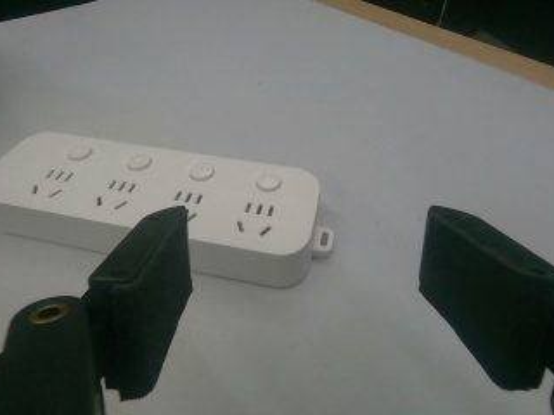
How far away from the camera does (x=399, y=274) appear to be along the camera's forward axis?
0.730 feet

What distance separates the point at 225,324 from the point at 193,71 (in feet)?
0.929

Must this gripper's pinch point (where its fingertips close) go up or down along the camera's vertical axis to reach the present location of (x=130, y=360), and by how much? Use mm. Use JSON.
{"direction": "down", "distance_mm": 22}

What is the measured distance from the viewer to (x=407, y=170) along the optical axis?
0.287m

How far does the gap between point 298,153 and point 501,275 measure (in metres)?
0.232

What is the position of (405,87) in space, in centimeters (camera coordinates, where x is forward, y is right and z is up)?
(37.1, 12.6, 11.8)

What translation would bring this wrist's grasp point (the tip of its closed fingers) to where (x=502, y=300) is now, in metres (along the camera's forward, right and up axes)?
(-0.038, 0.039, -0.012)

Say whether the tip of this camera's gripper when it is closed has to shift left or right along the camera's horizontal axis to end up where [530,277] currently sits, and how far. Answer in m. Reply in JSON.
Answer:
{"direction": "right", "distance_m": 0.041}

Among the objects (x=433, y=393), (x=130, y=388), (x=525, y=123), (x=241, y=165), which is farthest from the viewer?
(x=525, y=123)

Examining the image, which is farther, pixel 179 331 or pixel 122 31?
pixel 122 31

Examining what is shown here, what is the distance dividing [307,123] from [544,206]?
0.605 ft

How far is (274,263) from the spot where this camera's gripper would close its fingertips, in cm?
8.6

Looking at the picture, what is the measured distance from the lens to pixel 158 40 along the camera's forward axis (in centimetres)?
43.7

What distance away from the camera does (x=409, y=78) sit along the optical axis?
0.384 m

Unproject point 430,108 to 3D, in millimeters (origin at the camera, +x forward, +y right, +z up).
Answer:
(346, 139, 91)

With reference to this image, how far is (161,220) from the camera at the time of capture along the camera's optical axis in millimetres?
88

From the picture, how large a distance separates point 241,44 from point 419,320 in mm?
360

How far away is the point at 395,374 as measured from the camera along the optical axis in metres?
0.183

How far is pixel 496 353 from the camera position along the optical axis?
0.077 metres

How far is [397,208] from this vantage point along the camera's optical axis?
0.850ft

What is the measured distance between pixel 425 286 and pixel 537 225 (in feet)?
0.660

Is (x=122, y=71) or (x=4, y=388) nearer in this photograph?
(x=4, y=388)

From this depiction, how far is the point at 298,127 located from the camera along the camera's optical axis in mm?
321

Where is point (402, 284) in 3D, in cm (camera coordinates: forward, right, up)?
(21.8, 7.2, -4.4)

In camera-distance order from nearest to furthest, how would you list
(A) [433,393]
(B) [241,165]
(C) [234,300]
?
(A) [433,393], (C) [234,300], (B) [241,165]

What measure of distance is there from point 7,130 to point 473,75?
0.446m
